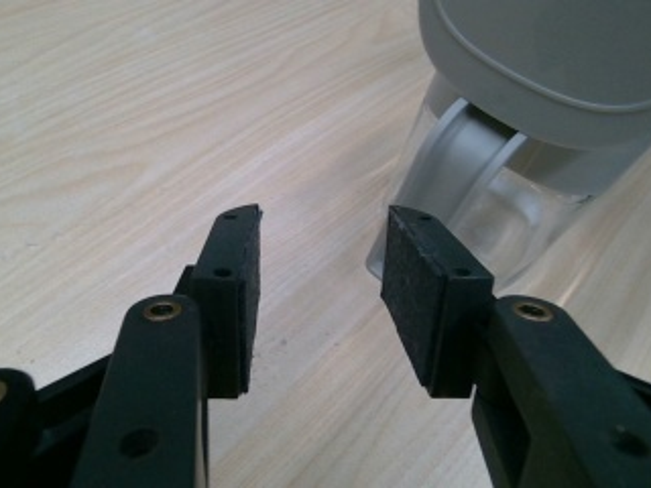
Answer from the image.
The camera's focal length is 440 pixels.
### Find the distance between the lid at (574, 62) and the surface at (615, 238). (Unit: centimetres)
17.1

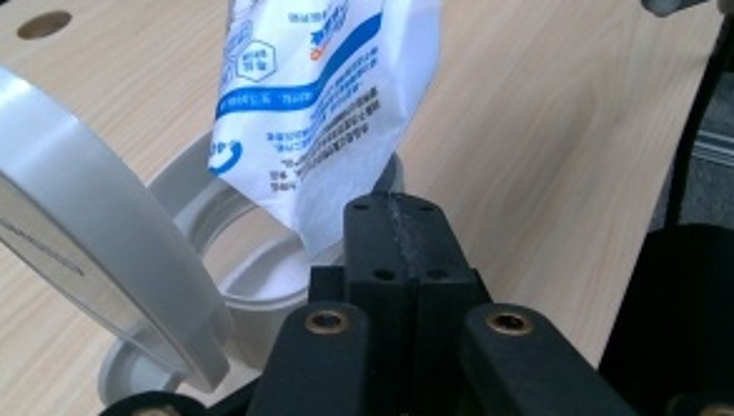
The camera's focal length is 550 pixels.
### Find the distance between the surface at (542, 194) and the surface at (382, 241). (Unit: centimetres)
21.3

